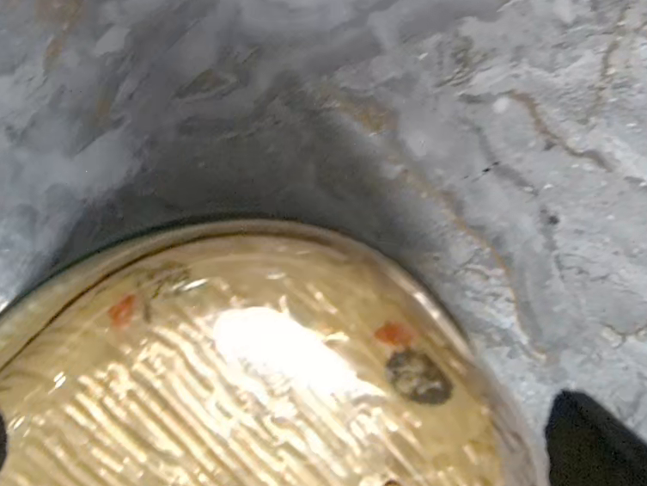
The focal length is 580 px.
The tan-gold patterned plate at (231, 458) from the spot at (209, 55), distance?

approx. 0.100m

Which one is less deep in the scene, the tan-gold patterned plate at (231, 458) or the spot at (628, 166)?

the tan-gold patterned plate at (231, 458)

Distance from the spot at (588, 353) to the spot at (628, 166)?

approx. 0.061m

